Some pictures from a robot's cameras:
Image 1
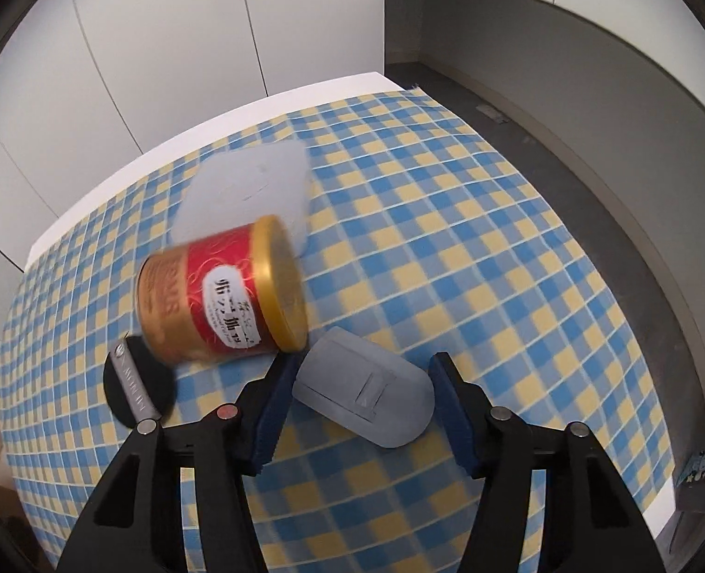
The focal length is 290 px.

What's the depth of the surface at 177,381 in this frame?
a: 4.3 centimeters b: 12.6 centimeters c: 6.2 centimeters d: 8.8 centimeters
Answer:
b: 12.6 centimeters
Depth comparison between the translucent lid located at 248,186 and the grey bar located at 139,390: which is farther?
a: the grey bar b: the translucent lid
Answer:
b: the translucent lid
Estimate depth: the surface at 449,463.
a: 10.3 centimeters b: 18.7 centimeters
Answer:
a: 10.3 centimeters
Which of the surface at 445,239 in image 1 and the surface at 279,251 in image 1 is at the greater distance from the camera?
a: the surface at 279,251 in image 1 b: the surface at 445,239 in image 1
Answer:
b: the surface at 445,239 in image 1
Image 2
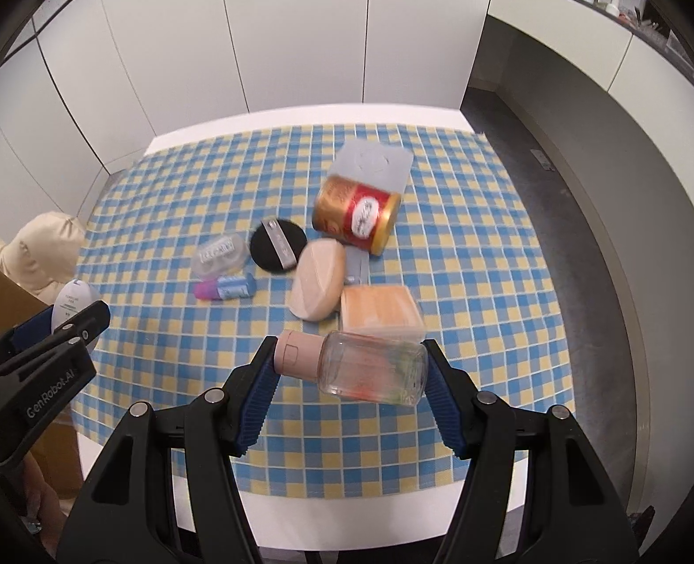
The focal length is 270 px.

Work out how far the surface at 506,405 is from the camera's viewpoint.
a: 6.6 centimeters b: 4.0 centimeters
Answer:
a: 6.6 centimeters
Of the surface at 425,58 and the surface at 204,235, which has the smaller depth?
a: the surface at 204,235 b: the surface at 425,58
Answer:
a: the surface at 204,235
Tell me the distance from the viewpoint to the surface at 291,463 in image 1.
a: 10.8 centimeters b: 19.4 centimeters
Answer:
a: 10.8 centimeters
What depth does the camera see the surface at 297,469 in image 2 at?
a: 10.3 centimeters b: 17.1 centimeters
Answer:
b: 17.1 centimeters
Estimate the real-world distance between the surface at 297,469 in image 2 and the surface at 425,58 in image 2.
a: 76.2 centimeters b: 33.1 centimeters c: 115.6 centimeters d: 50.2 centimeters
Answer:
c: 115.6 centimeters
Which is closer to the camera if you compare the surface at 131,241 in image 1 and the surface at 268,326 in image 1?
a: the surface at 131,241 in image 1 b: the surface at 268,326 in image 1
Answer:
b: the surface at 268,326 in image 1
